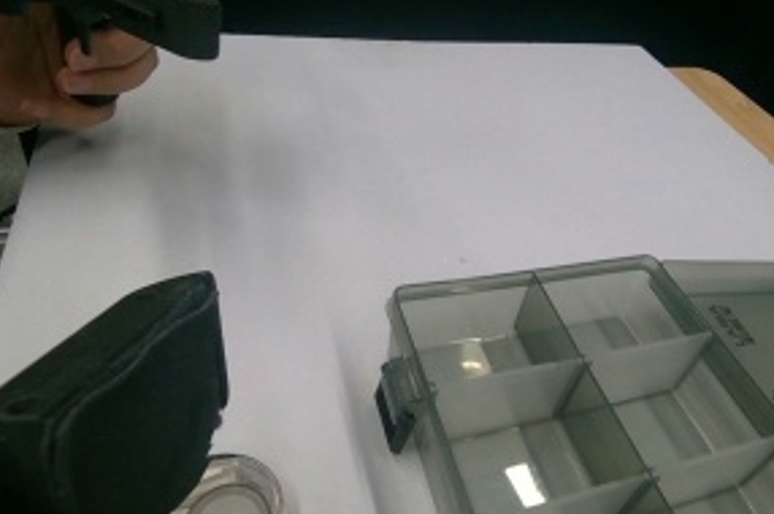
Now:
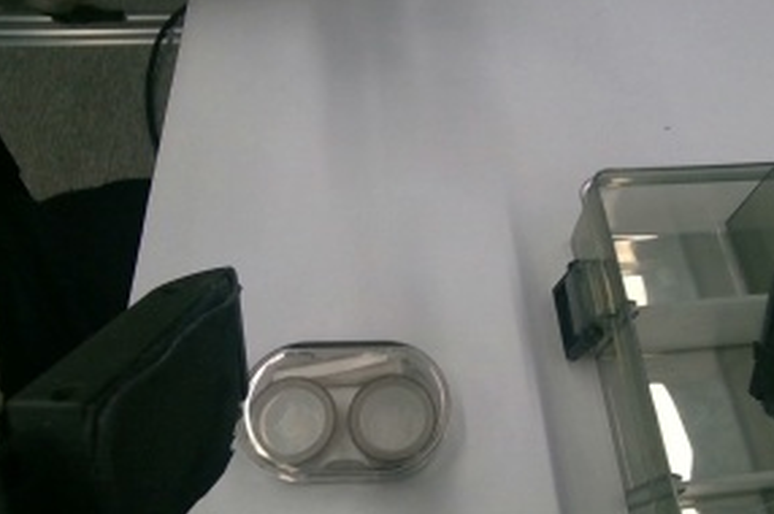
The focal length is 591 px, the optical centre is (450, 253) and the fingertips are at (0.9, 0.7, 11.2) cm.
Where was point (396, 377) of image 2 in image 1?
[230, 486]
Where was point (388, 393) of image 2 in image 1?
[222, 503]
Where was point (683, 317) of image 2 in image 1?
[479, 394]
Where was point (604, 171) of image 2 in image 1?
[401, 287]
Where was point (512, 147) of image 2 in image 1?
[332, 285]
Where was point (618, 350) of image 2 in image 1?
[429, 429]
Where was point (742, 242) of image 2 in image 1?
[531, 344]
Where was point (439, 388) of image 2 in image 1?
[274, 491]
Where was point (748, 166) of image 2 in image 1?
[513, 274]
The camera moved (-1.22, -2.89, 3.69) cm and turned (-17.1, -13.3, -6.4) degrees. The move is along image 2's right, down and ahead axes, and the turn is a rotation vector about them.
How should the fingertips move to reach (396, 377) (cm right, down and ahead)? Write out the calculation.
Same point in image 1: (230, 486)
Lens distortion: small
Corrected for the turn = (230, 486) rotated by (17.1, 13.3, 6.4) degrees = (373, 276)
Shift in y = 276 − 377 = -101 px
Pixels from centre = 276 − 253 = 23 px
Depth = (focal length × move down − pixels from centre × move ahead) / shift = (591 × (-2.89) − 23 × 3.69) / (-101) = (-1707.99 − 84.87) / (-101) = -1792.86 / (-101) = 17.8 cm
Right of the camera = (x − centre x) × depth / focal length = (396 − 450) × 17.8 / 591 = -1.6 cm
Down from the camera = (y − centre y) × depth / focal length = (377 − 253) × 17.8 / 591 = 3.7 cm
Offset = (right, down, depth) − fingertips = (-1.6, 3.7, 17.8) − (0.9, 0.7, 11.2) = (-2.5, 3.0, 6.6) cm
Would the fingertips close on that exact spot? no
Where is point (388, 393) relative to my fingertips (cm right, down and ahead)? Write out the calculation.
Same point in image 1: (222, 503)
Lens distortion: small
Corrected for the turn = (222, 503) rotated by (17.1, 13.3, 6.4) degrees = (366, 289)
Shift in y = 289 − 393 = -104 px
Pixels from centre = 289 − 253 = 36 px
Depth = (focal length × move down − pixels from centre × move ahead) / shift = (591 × (-2.89) − 36 × 3.69) / (-104) = (-1707.99 − 132.84) / (-104) = -1840.83 / (-104) = 17.7 cm
Right of the camera = (x − centre x) × depth / focal length = (388 − 450) × 17.7 / 591 = -1.9 cm
Down from the camera = (y − centre y) × depth / focal length = (393 − 253) × 17.7 / 591 = 4.2 cm
Offset = (right, down, depth) − fingertips = (-1.9, 4.2, 17.7) − (0.9, 0.7, 11.2) = (-2.8, 3.5, 6.5) cm
Would the fingertips close on that exact spot? no
